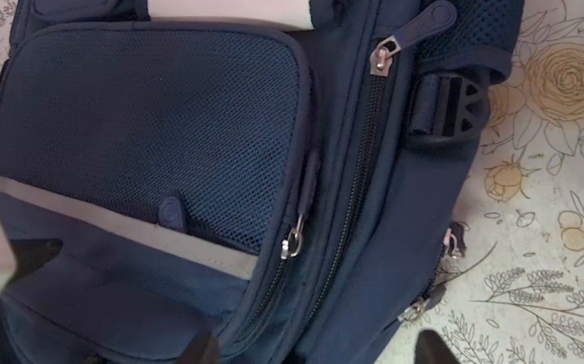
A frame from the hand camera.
- Please estimate how far the spot at x=16, y=343 lies from the spot at x=124, y=223. Measure in centimetres.
- 9.7 cm
- Of the spot at x=480, y=220 and the spot at x=16, y=343, is the latter farther from the camera?
- yep
- How far is the spot at x=34, y=123 away from the spot at x=480, y=220, in centimetres?
- 27.9 cm
- does the spot at x=34, y=123 exceed 10 cm in distance from the camera
- yep
- Need depth of the spot at x=124, y=223 from the camera. Measure in centimetres.
- 22.6 cm
- Depth-wise, the spot at x=56, y=57 or the spot at x=453, y=240: which comes first?
- the spot at x=453, y=240
- Roughly how far is the spot at x=56, y=57 from the spot at x=453, y=240 in the actual scene, in centimetres?
- 26.4 cm
- For this image, determine the depth of the spot at x=369, y=198. Measure in centimetres.
- 18.2 cm
